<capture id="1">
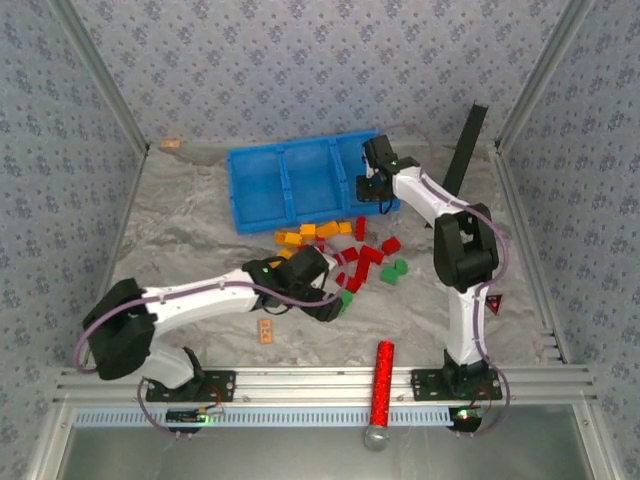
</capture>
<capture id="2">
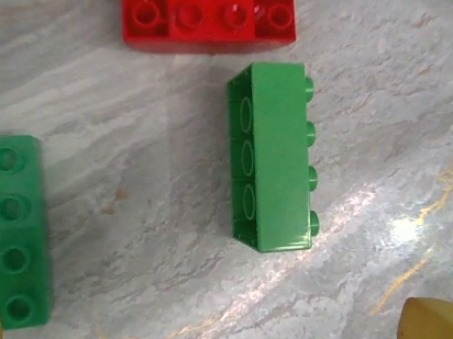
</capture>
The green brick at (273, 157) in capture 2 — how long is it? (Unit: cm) 6.3 cm
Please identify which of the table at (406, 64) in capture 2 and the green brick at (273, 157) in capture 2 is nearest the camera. the green brick
